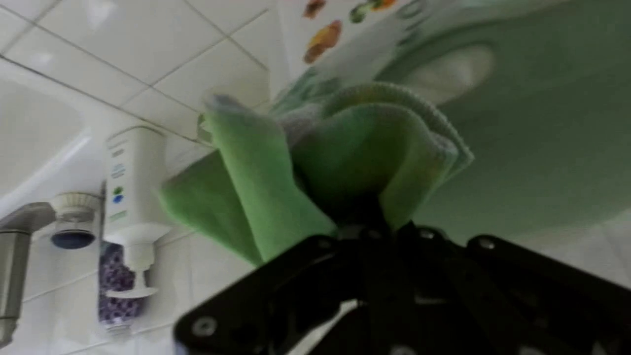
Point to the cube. I can't see the cube here.
